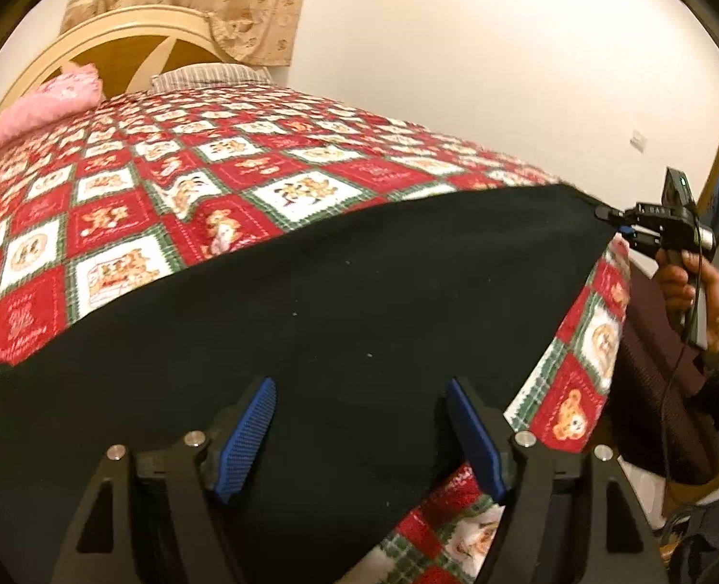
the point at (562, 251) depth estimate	9 inches
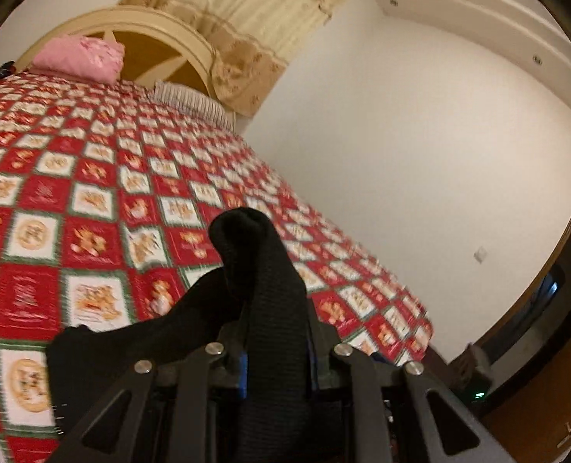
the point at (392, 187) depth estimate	57 inches
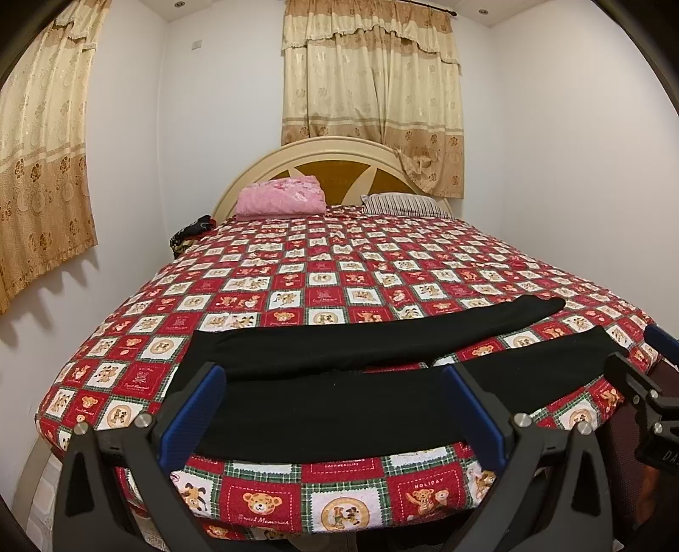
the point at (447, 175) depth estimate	72 inches
